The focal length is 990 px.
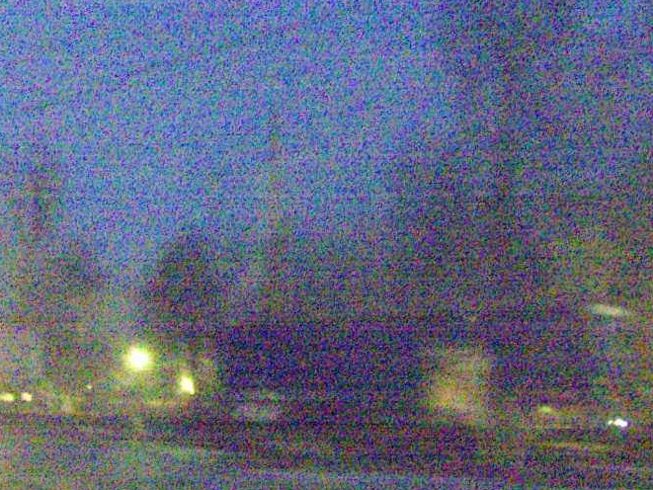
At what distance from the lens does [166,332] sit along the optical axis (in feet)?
172

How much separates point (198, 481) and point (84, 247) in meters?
49.1

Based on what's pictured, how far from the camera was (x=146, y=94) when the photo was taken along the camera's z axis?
2.08 m

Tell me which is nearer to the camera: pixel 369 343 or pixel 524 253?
pixel 369 343

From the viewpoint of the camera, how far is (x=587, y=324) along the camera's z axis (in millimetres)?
29726

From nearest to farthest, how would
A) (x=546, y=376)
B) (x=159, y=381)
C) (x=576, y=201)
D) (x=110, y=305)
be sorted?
1. (x=546, y=376)
2. (x=576, y=201)
3. (x=110, y=305)
4. (x=159, y=381)

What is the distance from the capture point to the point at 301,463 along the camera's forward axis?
10861 mm

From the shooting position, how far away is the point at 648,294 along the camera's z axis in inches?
1547

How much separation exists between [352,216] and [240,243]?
1065 centimetres

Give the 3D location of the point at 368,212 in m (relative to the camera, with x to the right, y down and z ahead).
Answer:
(2.10, -1.55, 52.90)

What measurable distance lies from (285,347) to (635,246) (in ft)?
40.5

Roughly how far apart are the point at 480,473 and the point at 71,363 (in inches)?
1834

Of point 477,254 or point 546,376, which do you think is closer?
point 546,376

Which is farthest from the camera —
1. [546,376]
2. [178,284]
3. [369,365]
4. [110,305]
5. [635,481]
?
[110,305]

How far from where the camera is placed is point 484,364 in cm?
2952

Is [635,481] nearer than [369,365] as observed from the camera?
Yes

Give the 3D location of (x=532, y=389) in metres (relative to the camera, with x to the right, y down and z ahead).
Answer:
(6.06, 4.23, 30.24)

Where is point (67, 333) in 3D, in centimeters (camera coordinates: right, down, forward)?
(-1520, 493, 5639)

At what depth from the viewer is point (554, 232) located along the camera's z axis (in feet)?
154

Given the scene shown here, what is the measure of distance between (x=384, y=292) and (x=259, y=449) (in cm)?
3401

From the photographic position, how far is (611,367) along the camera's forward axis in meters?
30.1

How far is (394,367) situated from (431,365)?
1.29 metres

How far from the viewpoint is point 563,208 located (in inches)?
1632
